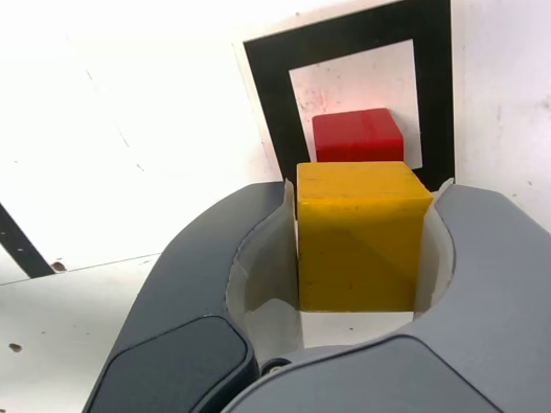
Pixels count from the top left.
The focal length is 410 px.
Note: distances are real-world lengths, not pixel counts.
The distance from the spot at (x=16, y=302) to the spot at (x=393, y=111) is 11.3 inches.
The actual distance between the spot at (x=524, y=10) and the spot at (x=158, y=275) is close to 7.9 inches.
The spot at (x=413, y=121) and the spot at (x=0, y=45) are 8.2 inches apart.
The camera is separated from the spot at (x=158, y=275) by 3.4 inches.
